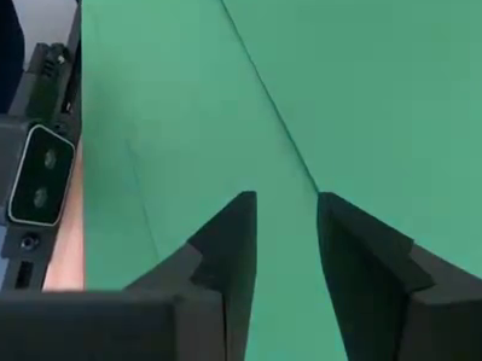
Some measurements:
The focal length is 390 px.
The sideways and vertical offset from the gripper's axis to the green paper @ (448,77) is 111 mm right and 9 mm up.
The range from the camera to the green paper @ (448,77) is 247 mm.
